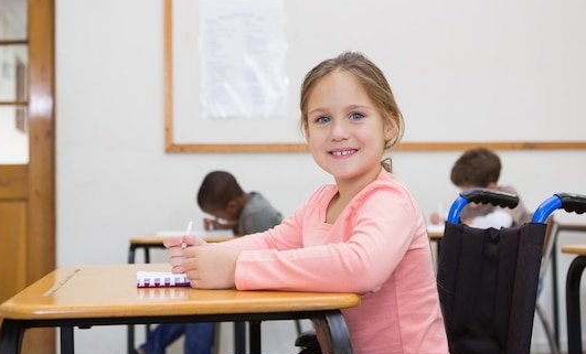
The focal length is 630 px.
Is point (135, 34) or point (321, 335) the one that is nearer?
point (321, 335)

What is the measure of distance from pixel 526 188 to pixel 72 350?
2.63 meters

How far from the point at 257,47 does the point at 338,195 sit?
6.46ft

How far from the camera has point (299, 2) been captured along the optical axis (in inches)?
124

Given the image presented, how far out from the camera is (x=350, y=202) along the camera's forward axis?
1129 millimetres

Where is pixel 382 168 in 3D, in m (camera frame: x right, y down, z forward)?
(0.17, -0.02, 1.23)

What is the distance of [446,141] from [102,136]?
5.58ft

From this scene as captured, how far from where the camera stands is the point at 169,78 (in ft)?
9.93

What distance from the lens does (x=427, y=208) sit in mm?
3185

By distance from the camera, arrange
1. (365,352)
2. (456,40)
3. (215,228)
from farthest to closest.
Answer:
(456,40) > (215,228) > (365,352)

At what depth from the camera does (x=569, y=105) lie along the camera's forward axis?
3340mm

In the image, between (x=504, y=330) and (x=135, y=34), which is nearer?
(x=504, y=330)

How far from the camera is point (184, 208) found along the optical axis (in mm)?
3023

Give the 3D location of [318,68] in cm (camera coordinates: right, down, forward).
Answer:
(5, -21, 120)

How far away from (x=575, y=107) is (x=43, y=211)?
2.76 metres

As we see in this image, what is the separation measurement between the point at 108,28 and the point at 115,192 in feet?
2.58

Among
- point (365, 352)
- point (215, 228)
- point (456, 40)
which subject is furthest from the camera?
point (456, 40)

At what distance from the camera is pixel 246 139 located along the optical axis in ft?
10.1

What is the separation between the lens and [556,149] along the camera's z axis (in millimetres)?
3305

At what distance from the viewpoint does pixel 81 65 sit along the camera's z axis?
3002mm

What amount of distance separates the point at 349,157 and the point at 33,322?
599 millimetres

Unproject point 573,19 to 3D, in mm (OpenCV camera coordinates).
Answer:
(1496, -842, 3367)
